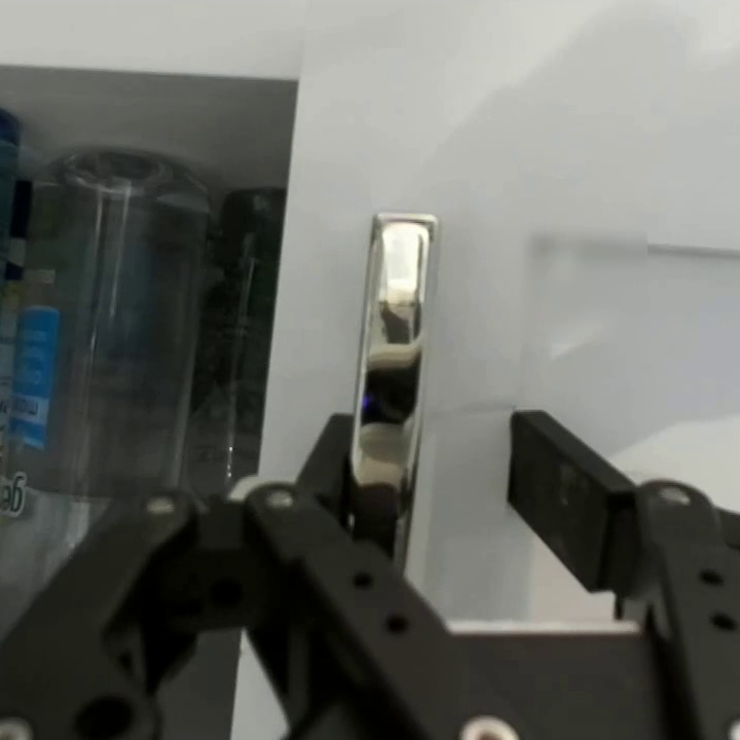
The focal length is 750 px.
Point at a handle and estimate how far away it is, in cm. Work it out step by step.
Location: (386, 409)
Opposite edges: (358, 385), (420, 390)
Span in the image = sqrt((420 - 358)^2 + (390 - 385)^2) = 62 px
True span: about 1.2 cm
Distance = focal length * true span / span in the image = 750 * 1.2 / 62 = 14.5 cm
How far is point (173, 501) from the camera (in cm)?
12.1
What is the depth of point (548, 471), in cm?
14.4
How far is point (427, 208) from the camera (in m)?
0.171
